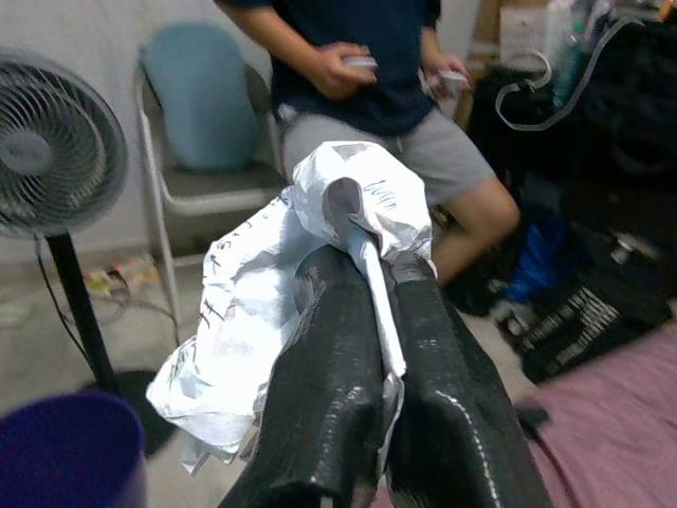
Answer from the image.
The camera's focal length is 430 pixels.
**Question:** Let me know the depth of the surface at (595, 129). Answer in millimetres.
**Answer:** 1004

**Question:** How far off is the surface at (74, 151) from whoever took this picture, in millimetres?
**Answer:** 649

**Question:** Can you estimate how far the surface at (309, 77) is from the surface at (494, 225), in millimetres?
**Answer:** 542

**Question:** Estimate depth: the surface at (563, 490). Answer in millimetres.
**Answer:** 455

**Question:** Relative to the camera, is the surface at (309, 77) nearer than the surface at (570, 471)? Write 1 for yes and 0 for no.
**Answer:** 0

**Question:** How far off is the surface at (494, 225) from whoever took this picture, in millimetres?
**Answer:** 1028

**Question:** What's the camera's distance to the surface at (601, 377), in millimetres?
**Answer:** 624

